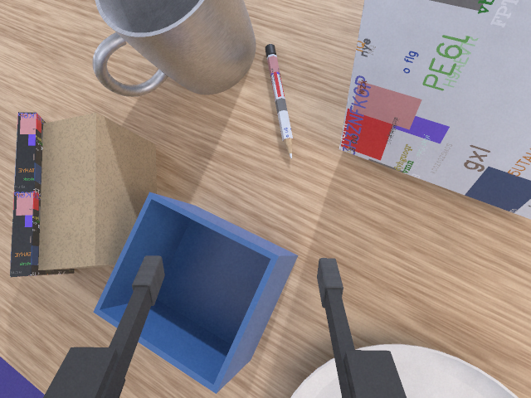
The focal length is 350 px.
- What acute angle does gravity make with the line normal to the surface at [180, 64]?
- Around 88°
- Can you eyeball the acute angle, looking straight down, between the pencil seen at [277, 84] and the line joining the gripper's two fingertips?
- Around 79°
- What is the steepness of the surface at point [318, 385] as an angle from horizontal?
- Around 31°
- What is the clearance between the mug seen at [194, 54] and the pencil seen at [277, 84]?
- Around 1.0 cm
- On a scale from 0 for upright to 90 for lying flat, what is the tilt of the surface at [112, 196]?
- Around 0°
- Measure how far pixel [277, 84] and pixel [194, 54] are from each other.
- Around 7.6 cm
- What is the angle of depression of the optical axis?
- Around 73°
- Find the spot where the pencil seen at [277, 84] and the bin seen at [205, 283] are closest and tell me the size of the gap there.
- Around 6.9 cm
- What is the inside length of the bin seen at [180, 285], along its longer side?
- Around 9.4 cm
